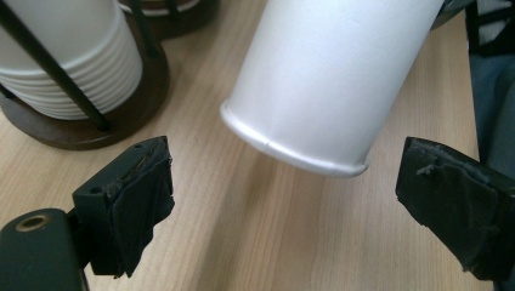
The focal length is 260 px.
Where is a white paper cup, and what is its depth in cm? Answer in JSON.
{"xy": [335, 47], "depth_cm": 8.1}
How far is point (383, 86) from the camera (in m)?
0.087
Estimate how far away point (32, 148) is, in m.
0.167
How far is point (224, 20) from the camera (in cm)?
22.8
